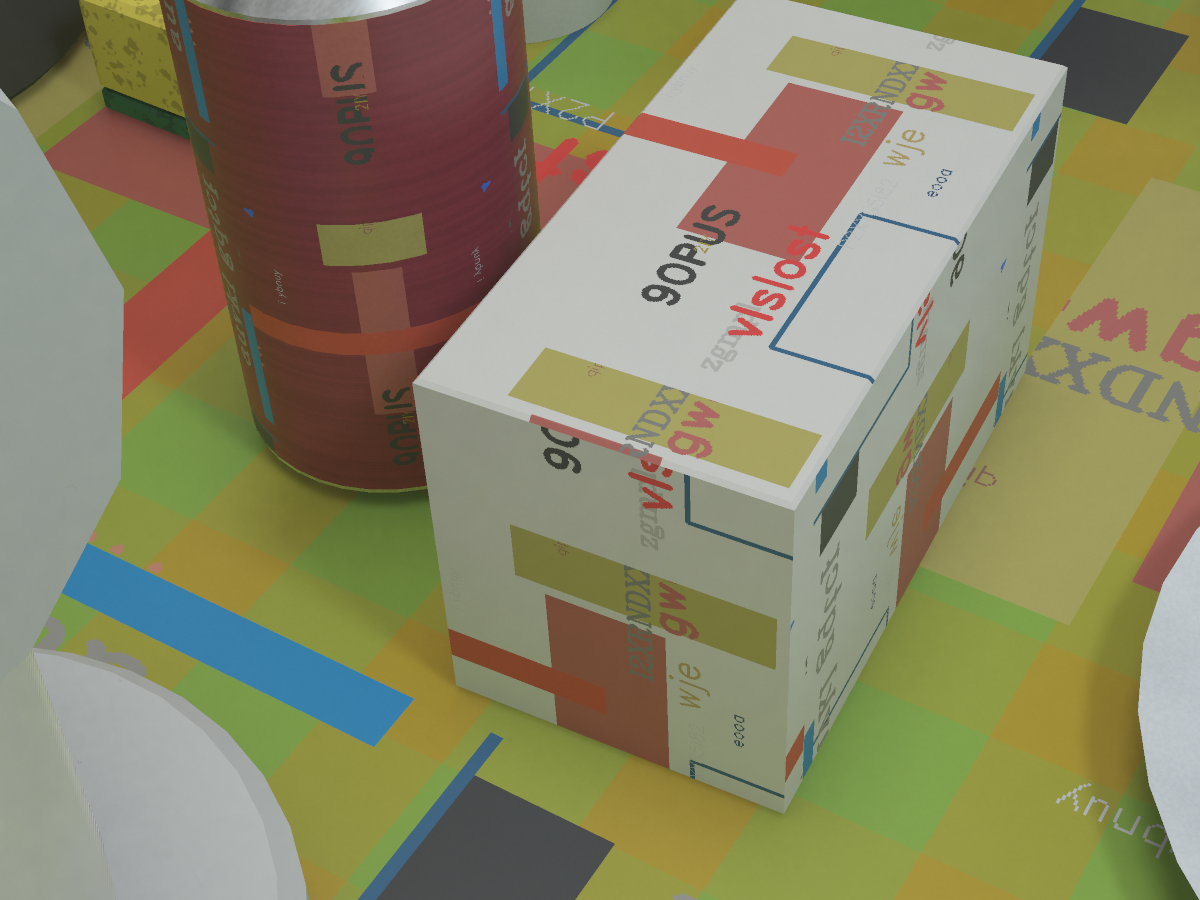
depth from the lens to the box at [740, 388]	33 cm
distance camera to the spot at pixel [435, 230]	38 cm
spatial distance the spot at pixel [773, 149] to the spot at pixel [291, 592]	13 cm
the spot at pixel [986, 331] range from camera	40 cm
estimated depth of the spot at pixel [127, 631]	40 cm
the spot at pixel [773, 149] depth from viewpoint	37 cm
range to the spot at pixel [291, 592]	41 cm
